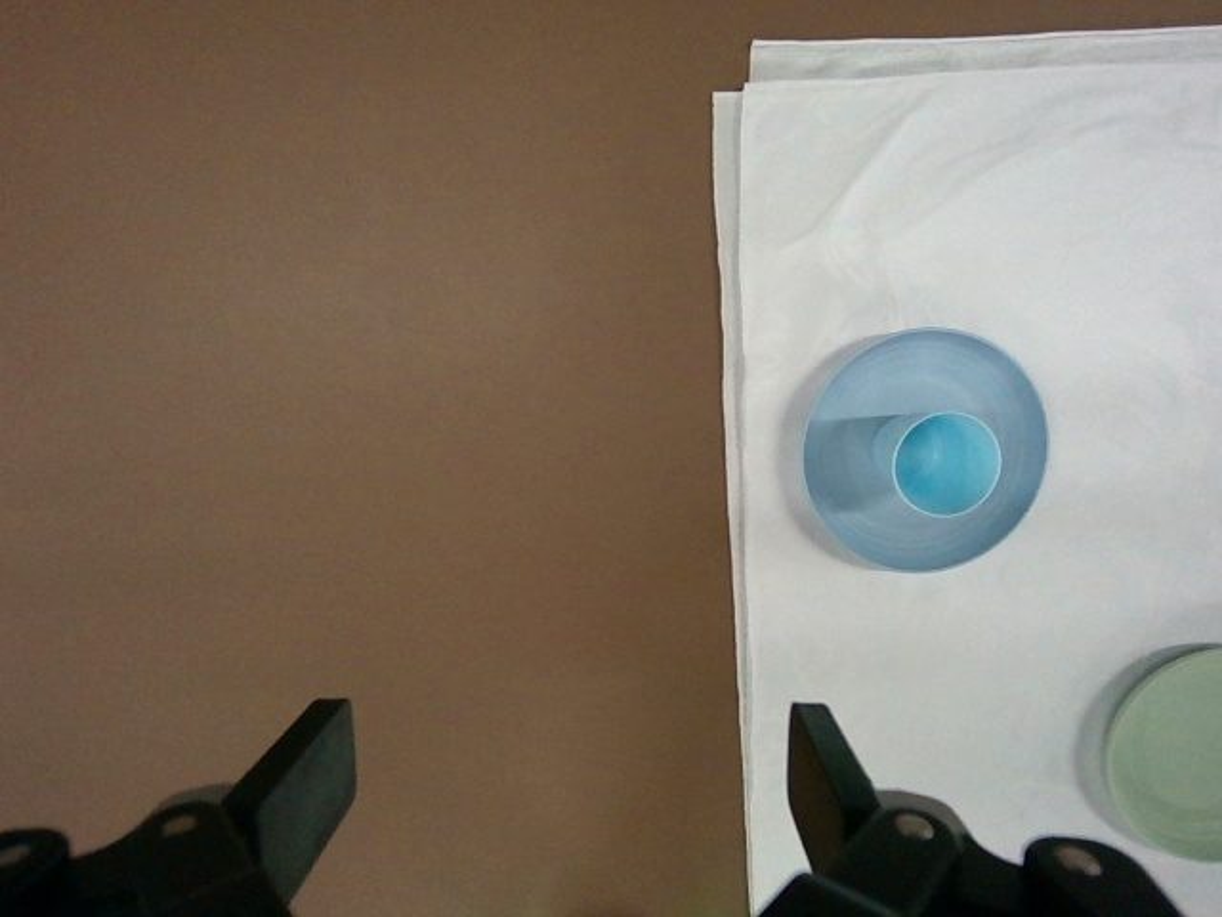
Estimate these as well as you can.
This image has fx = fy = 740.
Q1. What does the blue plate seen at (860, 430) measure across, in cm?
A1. Approximately 20.5 centimeters.

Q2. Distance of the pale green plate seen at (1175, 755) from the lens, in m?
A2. 0.642 meters, roughly.

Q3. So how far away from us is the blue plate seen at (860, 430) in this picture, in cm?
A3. Somewhere near 60.4 centimeters.

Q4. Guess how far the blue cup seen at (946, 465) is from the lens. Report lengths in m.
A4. Approximately 0.575 meters.

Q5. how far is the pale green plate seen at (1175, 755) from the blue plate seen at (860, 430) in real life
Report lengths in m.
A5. About 0.406 meters apart.

